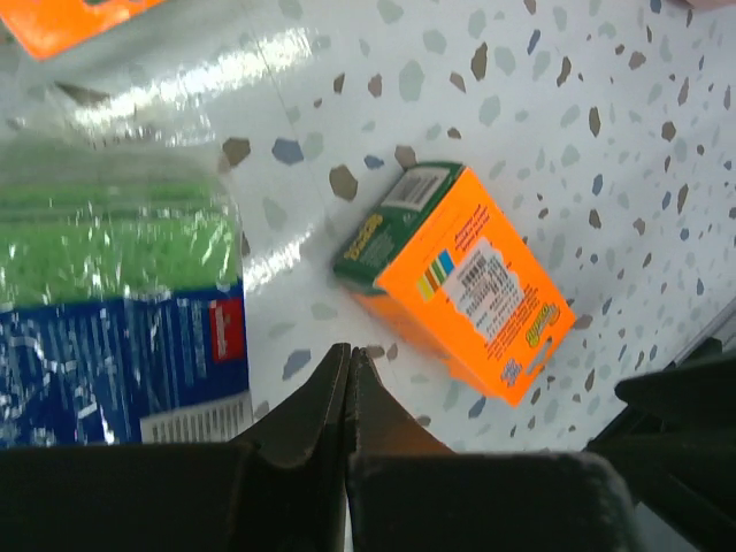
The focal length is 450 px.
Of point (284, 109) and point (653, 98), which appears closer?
point (284, 109)

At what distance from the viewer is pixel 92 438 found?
0.438ft

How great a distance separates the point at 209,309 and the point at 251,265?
72 millimetres

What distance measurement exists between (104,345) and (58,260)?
0.089ft

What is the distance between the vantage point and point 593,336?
1.216ft

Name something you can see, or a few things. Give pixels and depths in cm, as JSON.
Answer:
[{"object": "orange pack", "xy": [460, 286], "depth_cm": 21.8}]

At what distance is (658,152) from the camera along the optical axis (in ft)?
1.195

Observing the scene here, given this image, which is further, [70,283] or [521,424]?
[521,424]

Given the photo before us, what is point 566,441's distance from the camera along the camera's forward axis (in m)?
0.381

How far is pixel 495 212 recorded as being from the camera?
0.720ft

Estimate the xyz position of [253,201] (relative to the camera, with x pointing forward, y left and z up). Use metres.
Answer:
(0.208, 0.056, 0.036)

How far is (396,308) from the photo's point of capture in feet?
0.699

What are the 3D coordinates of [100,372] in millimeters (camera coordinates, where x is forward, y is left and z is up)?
(130, 81, -27)

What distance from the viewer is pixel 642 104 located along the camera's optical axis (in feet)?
1.117

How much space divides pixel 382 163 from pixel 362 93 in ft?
0.118

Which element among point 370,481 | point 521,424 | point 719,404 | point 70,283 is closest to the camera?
point 370,481

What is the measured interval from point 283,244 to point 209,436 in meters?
0.098

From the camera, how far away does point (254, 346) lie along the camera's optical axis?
0.222m
